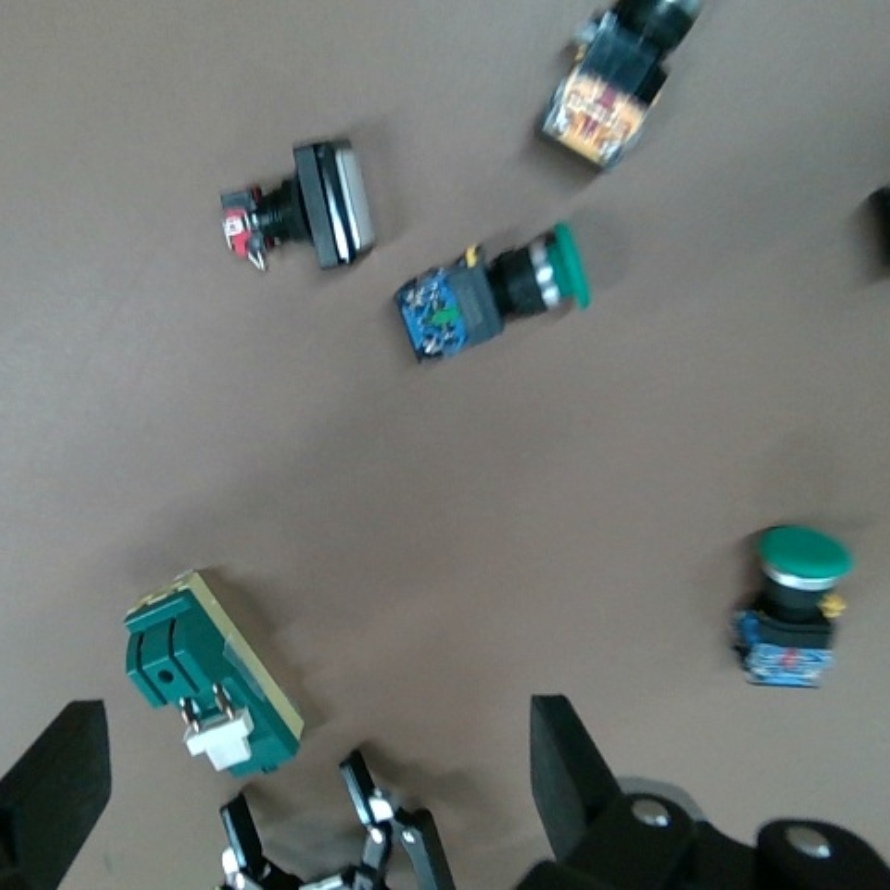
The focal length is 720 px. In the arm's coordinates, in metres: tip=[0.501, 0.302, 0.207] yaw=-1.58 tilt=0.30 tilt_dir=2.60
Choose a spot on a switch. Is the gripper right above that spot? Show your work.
Switch: pixel (210, 677)
Spot straight below the gripper: (406, 415)
Gap right in the picture ≈ -0.098 m
Gap up in the picture ≈ -0.135 m
Picture right, in the arm's axes = (cos(yaw), sin(yaw)) = (cos(-1.58), sin(-1.58)) = (-0.009, -1.000)
Picture up, in the arm's axes = (-sin(yaw), cos(yaw)) = (1.000, -0.009)
Move = gap right * picture right + gap up * picture up = -0.098 * (-0.009, -1.000) + (-0.135) * (1.000, -0.009) = (-0.134, 0.099) m
Goal = tip + move = (0.501, 0.302) + (-0.134, 0.099) = (0.367, 0.401) m
Distance to move = sqrt((-0.134)^2 + 0.099^2) = 0.167 m
Lined up (within 0.02 m)? 0.167 >= 0.02, so no
